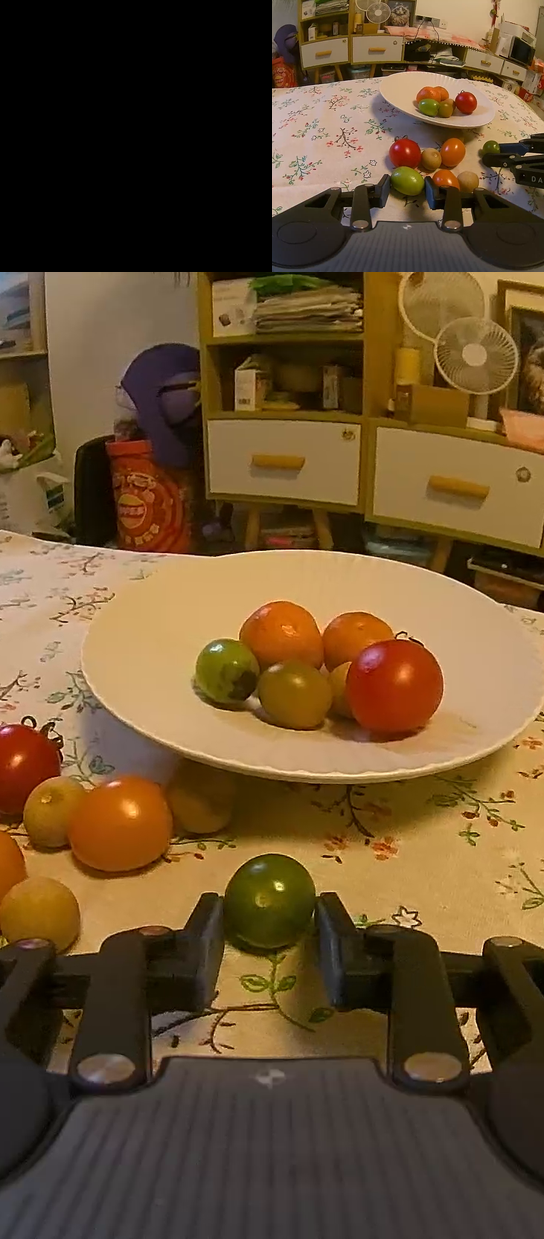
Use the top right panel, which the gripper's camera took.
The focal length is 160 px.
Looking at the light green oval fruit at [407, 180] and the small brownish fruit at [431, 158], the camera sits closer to the light green oval fruit.
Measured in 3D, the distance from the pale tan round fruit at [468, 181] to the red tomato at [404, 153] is 8 cm.
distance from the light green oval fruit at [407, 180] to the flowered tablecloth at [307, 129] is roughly 19 cm
